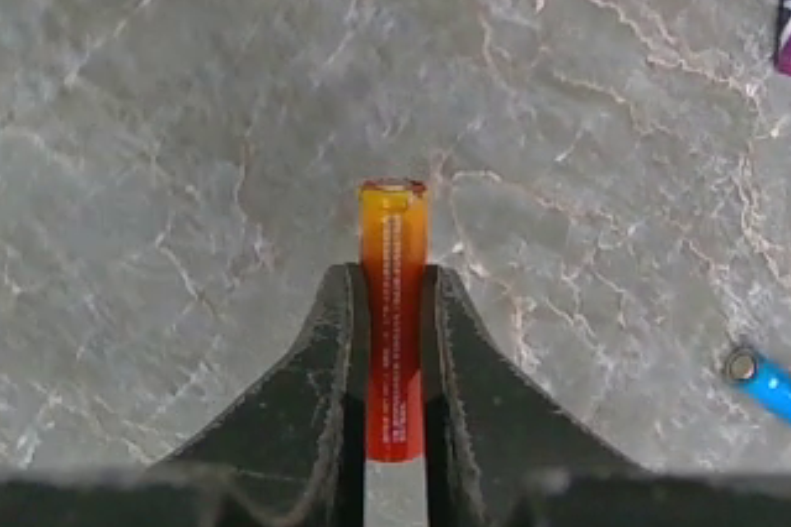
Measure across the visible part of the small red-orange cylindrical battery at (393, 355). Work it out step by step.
Actual size ~ 4.3 cm
Endpoints: (393, 181), (393, 461)
Size in the image = 461 - 181 = 280 px
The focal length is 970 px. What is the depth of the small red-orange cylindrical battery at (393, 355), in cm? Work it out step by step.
Depth = focal length * actual size / size in the image = 970 * 4.3 / 280 = 14.9 cm
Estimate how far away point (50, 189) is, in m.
0.152
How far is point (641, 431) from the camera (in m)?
0.231
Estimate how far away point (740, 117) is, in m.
0.216
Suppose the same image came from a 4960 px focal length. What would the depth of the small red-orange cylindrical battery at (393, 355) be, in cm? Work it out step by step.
Depth = focal length * actual size / size in the image = 4960 * 4.3 / 280 = 76.2 cm
